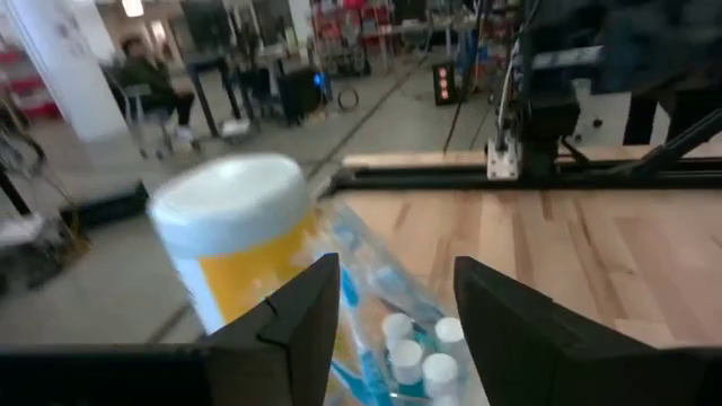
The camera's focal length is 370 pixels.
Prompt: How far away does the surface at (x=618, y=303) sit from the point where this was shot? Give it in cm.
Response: 38.1 centimeters

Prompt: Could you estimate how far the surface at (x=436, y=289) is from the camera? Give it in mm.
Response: 444 millimeters

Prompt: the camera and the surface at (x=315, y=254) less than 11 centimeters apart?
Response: No

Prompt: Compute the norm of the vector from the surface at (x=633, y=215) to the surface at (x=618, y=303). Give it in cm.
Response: 19.3 centimeters

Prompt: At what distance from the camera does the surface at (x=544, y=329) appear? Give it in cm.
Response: 6.3 centimeters

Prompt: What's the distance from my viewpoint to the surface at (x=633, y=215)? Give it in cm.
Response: 51.0 centimeters

